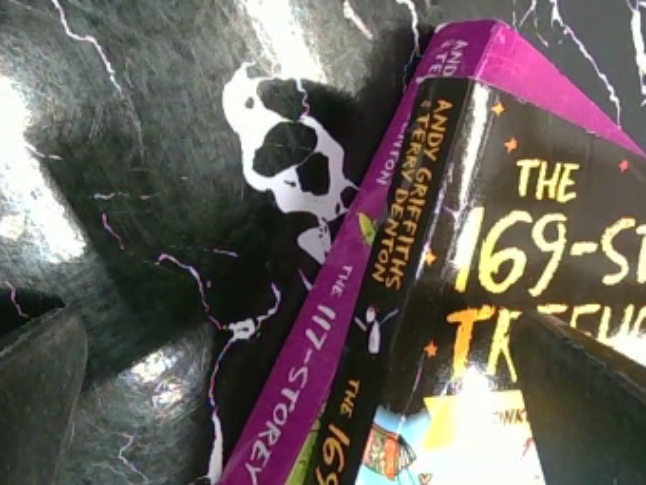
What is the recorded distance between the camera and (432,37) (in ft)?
0.611

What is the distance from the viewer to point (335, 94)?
0.176 meters

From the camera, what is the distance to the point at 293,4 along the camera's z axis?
0.545ft

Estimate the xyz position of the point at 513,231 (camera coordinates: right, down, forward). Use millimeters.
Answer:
(40, -2, 157)

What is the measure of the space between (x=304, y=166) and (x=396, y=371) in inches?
2.16

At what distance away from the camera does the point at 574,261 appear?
6.61 inches

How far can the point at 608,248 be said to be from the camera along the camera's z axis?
173 millimetres

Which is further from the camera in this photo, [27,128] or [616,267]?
[616,267]

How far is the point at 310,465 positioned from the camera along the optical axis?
0.160 meters

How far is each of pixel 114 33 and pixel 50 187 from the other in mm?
33

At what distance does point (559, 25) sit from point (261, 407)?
0.136 meters

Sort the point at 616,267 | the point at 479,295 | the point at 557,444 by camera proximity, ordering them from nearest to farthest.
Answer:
the point at 557,444, the point at 479,295, the point at 616,267

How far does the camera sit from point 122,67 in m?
0.148

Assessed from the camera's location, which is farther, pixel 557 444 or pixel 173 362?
pixel 173 362

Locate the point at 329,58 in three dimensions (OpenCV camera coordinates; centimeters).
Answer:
(0.2, -4.3, 17.4)

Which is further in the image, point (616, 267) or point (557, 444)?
point (616, 267)

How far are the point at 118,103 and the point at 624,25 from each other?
0.160m

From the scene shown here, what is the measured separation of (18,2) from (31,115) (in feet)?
0.068

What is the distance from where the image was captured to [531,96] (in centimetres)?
17.7

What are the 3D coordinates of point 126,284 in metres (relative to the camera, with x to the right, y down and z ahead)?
(-0.042, 0.009, 0.157)

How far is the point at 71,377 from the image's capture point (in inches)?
5.73

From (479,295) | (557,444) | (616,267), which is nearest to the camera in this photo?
(557,444)

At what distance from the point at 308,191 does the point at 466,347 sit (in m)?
0.052
